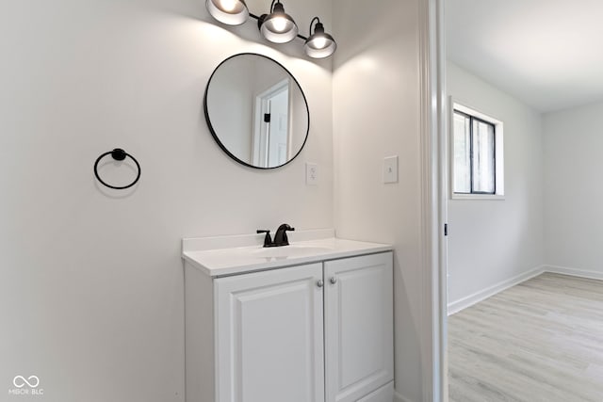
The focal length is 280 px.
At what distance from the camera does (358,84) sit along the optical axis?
161 cm

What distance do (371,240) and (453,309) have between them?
1.79m

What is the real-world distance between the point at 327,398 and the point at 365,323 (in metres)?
0.34

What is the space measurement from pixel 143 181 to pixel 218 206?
13.4 inches

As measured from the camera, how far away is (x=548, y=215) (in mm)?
4297

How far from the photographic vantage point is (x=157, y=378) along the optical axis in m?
1.20

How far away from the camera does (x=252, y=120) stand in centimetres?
148

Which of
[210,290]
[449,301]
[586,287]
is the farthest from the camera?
[586,287]

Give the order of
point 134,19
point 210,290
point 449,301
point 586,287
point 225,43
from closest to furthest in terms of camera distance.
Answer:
1. point 210,290
2. point 134,19
3. point 225,43
4. point 449,301
5. point 586,287

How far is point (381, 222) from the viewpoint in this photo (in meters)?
1.46

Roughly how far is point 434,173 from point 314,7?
50.5 inches

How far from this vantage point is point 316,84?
5.69 ft

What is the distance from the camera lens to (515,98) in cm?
370

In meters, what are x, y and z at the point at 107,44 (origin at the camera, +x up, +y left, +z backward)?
(0.64, 0.79, -1.14)

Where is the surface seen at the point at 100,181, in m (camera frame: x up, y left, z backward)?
(0.08, 0.80, -1.11)

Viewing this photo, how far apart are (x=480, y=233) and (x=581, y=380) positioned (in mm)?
1556

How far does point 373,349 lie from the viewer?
1.29 meters

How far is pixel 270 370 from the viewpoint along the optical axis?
39.6 inches

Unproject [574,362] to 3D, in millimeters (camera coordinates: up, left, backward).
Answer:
(-1056, -1777, -1809)

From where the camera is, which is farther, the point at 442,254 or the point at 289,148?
the point at 289,148

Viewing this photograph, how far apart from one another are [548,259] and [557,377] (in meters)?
3.51

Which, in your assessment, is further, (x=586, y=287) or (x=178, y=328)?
(x=586, y=287)

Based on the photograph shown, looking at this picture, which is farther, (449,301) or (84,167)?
(449,301)
